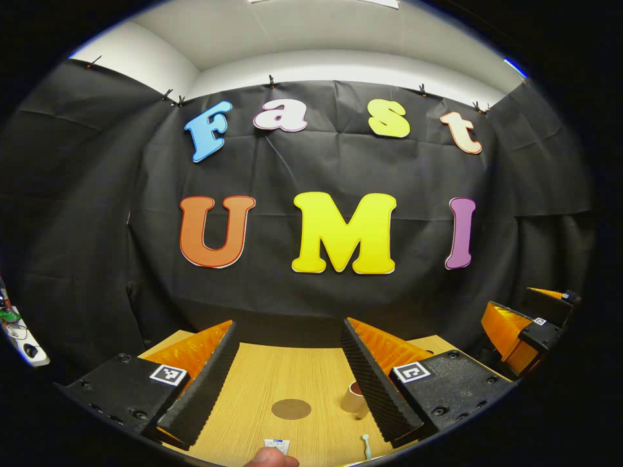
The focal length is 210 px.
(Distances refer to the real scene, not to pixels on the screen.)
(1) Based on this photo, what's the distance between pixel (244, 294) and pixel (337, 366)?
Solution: Around 39.0 centimetres.
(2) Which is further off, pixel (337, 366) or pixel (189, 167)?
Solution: pixel (189, 167)
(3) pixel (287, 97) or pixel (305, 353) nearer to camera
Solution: It looks like pixel (305, 353) is nearer.
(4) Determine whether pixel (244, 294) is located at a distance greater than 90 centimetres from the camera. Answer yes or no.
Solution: No.
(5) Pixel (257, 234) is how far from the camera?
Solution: Roughly 63.3 centimetres from the viewpoint.
